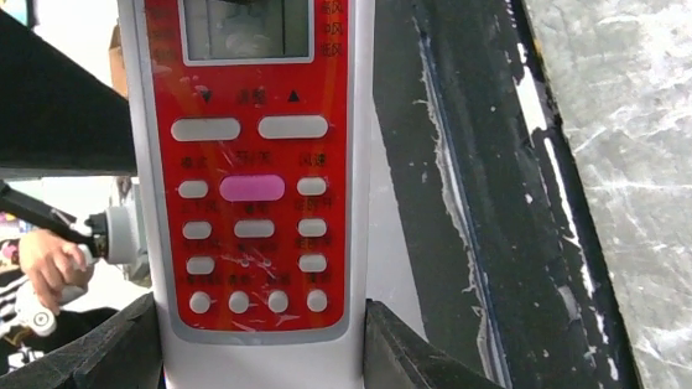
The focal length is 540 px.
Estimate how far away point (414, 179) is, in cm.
34.4
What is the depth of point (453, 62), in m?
0.315
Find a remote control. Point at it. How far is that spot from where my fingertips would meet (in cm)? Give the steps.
Where the fingertips would meet: pixel (263, 308), depth ≈ 14.9 cm
Remote control: pixel (250, 74), depth ≈ 10.8 cm
Forward = object depth - fingertip depth = 10.8 - 14.9 = -4.1 cm
Right of the fingertips ≈ -0.1 cm
Down from the fingertips ≈ -5.2 cm
Total distance = √(forward² + right² + down²) = √((-4.1)² + (-0.1)² + (-5.2)²) = 6.6 cm
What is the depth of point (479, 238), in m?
0.302
